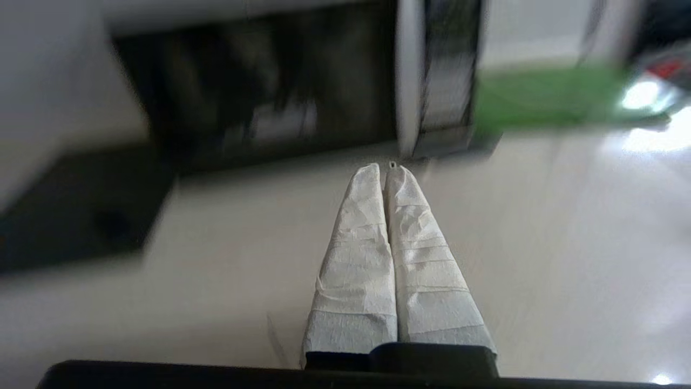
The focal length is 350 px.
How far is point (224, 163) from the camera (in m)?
0.530
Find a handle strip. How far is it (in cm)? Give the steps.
Position in the image: (408, 75)
Edges: (395, 78), (422, 78)
Apparent span = 422 - 395 = 27 px
Actual span ≈ 3.9 cm
Distance = focal length · actual span / apparent span = 350 · 3.9 / 27 = 50.6 cm
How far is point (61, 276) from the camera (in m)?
0.474
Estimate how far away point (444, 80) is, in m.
0.512
